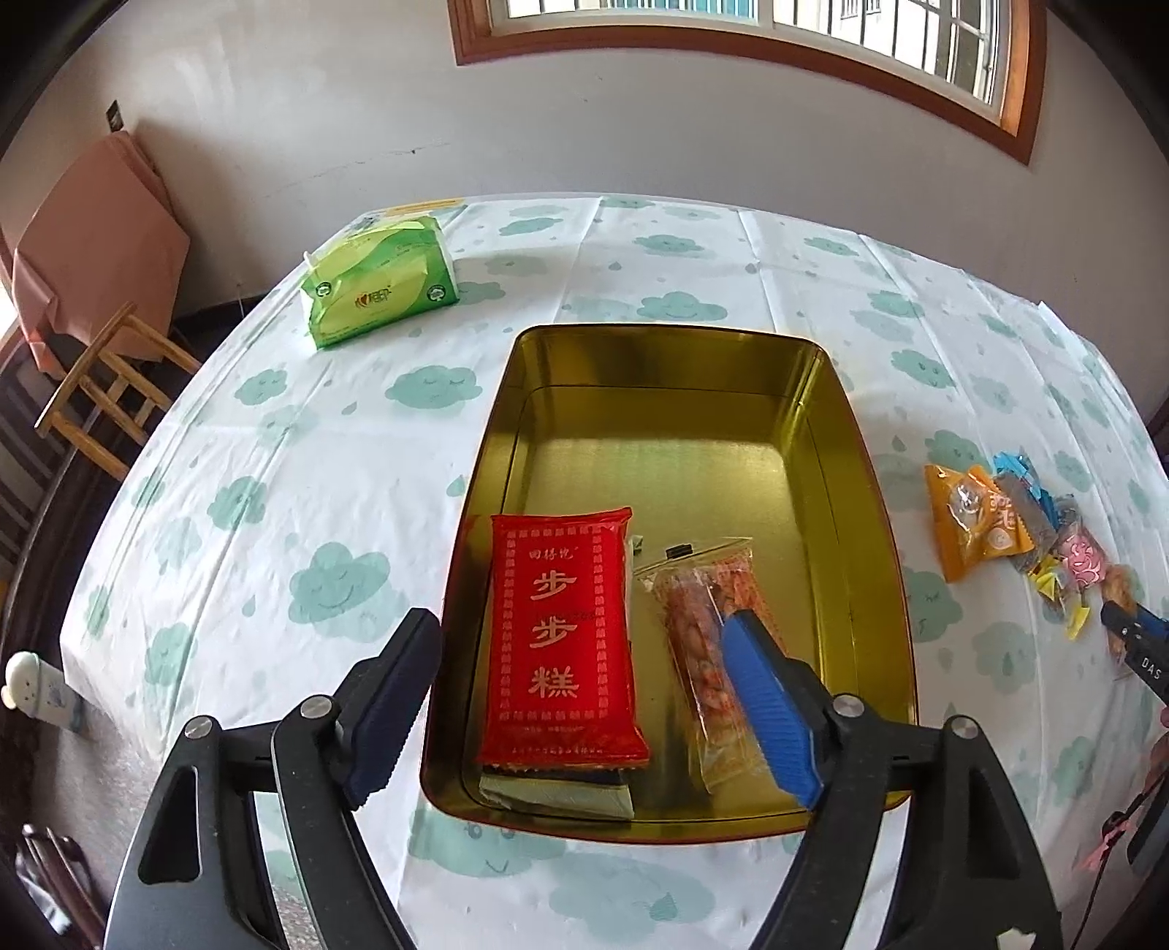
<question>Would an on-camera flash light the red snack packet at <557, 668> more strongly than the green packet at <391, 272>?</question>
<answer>Yes.</answer>
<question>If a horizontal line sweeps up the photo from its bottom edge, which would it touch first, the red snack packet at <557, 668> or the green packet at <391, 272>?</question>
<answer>The red snack packet.</answer>
